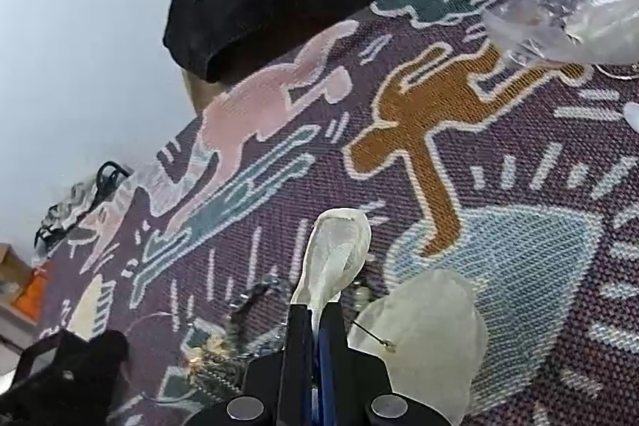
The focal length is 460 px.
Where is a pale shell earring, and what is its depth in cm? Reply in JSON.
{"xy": [339, 248], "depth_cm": 13.4}
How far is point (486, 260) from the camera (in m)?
0.203
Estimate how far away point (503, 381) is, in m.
0.161
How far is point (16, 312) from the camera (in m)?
2.357
